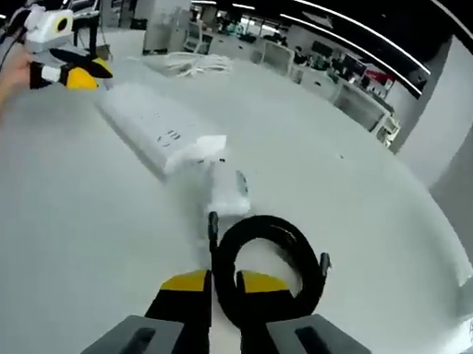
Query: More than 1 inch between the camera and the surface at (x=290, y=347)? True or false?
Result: True
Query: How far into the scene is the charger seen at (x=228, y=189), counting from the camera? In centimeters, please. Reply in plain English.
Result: The camera is separated from the charger seen at (x=228, y=189) by 17 centimeters.
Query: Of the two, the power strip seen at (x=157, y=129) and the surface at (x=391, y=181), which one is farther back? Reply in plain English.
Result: Between the power strip seen at (x=157, y=129) and the surface at (x=391, y=181), the one lying at greater depth is the surface at (x=391, y=181).
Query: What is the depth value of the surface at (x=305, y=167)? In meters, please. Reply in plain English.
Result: Measured from the camera, the surface at (x=305, y=167) is 0.29 meters away.
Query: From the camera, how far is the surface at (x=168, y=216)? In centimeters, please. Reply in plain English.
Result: The z-distance from the camera to the surface at (x=168, y=216) is 17 centimeters.
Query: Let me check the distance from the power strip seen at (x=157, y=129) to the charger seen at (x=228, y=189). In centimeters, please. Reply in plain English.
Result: Taking depth into account, the power strip seen at (x=157, y=129) and the charger seen at (x=228, y=189) are 11 centimeters apart.
